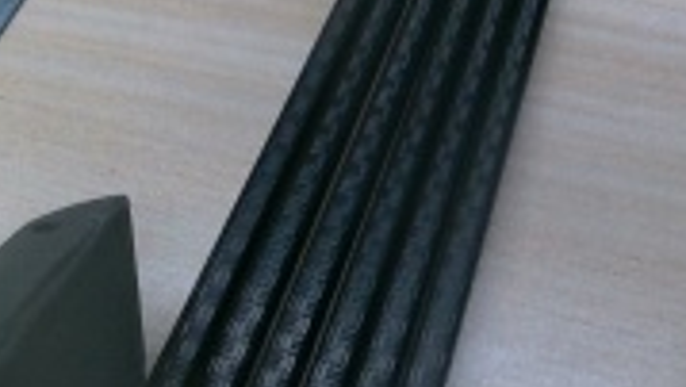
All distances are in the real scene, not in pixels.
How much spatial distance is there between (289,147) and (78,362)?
0.049m

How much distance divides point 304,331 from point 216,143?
0.032 m

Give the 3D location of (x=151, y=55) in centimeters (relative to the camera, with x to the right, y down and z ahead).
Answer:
(-2.9, -2.1, 12.9)

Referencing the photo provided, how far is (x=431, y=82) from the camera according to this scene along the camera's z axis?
0.397 ft

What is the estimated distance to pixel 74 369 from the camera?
3.00 inches

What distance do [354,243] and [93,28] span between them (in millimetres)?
56

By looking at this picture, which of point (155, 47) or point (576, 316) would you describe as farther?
point (155, 47)

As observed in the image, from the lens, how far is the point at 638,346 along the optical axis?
4.04 inches

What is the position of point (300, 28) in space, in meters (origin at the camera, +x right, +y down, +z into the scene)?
(-0.006, -0.026, 0.130)

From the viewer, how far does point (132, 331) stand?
102 mm

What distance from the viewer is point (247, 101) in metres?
0.123

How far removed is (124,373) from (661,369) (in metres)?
0.065

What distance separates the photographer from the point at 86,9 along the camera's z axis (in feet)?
0.439

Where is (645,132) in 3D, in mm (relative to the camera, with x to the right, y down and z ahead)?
(43, -9, 118)

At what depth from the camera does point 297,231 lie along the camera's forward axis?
0.364ft

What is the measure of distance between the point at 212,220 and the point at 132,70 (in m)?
0.029

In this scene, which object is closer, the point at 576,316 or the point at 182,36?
the point at 576,316

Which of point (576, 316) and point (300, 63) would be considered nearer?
point (576, 316)

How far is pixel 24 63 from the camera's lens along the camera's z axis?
0.129m

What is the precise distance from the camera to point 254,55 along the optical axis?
128mm
